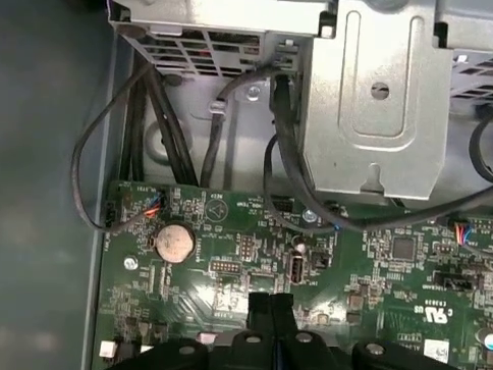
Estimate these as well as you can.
A lid slides in horizontally and hides the coin battery @ <175, 239> only after hiding the silver drive cage @ <377, 54>. From which side of the image does it enter: right or left?
Right
To move the silver drive cage @ <377, 54> to the centre of the picture, should it be slid left or right?
Left
